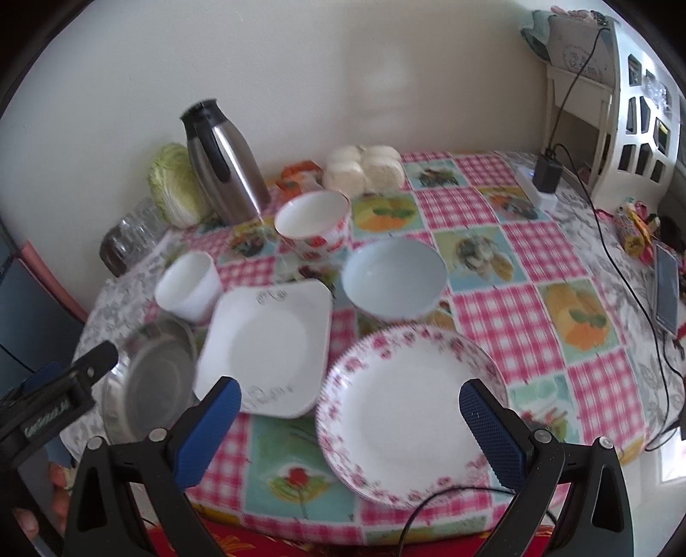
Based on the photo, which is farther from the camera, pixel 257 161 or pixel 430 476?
pixel 257 161

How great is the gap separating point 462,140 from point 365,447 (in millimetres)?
709

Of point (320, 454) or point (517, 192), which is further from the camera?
point (517, 192)

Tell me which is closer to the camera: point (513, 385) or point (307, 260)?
point (513, 385)

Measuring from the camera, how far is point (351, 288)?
290 mm

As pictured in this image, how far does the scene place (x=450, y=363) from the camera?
25.5cm

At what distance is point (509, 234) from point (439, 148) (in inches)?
14.51

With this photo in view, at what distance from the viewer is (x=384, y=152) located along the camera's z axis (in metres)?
0.432

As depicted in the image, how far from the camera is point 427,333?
0.867 ft

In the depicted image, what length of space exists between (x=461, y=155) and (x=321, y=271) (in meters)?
0.449

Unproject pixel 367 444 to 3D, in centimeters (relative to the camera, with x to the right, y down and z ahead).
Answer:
(1.9, 13.7, 22.6)

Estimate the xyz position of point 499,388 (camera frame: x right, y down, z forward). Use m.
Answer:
(0.144, 0.082, 0.211)

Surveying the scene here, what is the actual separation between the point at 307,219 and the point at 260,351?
0.228 meters

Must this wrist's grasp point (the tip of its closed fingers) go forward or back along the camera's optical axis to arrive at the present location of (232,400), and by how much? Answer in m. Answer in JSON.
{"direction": "back", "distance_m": 0.037}

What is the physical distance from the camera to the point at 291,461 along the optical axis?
0.229m

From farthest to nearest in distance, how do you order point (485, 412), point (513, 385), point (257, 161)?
point (257, 161), point (513, 385), point (485, 412)

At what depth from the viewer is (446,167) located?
19.49 inches

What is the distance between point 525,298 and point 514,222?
0.157 metres

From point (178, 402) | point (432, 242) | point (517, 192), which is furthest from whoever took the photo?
point (517, 192)

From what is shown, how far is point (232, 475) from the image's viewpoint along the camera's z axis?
0.222 m

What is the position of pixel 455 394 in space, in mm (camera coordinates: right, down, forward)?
(108, 93, 238)

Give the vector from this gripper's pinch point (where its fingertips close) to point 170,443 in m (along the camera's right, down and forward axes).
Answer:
(-0.054, 0.006, -0.072)

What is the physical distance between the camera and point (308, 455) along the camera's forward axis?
231 millimetres

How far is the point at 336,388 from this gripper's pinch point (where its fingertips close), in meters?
0.132

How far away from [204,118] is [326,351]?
44.0cm

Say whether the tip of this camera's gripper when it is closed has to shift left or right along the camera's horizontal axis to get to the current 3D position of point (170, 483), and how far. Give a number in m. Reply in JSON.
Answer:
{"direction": "left", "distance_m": 0.045}

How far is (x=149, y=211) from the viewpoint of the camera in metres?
0.520
